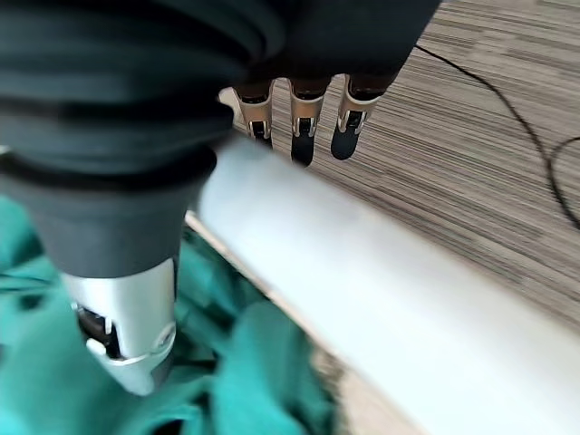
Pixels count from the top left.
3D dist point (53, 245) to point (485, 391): 94 mm.
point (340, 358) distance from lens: 85 mm.
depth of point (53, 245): 52 mm.
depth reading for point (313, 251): 75 mm.
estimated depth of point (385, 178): 628 mm.
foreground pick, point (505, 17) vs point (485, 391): Point (485, 391).
